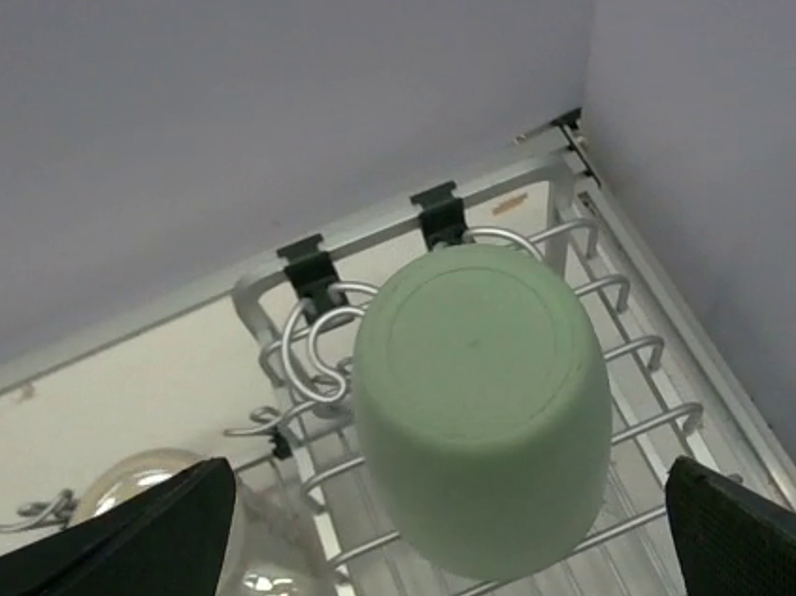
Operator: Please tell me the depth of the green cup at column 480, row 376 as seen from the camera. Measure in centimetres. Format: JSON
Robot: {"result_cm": 16.1}
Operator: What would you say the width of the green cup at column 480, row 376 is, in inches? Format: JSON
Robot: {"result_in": 2.4}
